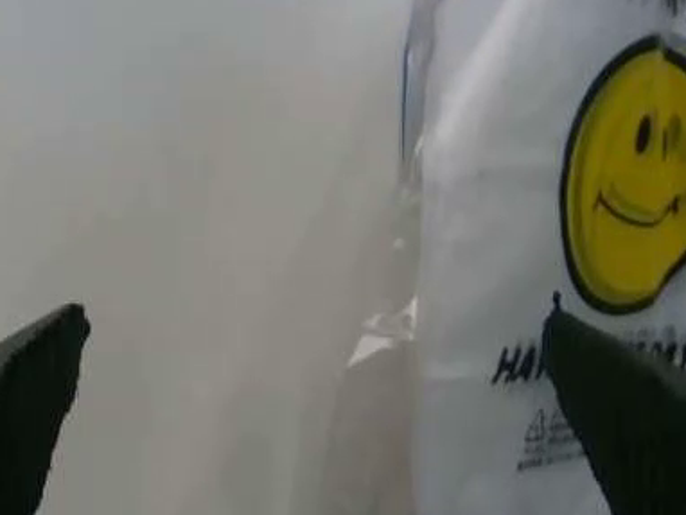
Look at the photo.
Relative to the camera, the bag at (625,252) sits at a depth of 363 millimeters.
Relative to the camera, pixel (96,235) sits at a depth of 304 millimeters.
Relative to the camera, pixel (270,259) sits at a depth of 341 millimeters.
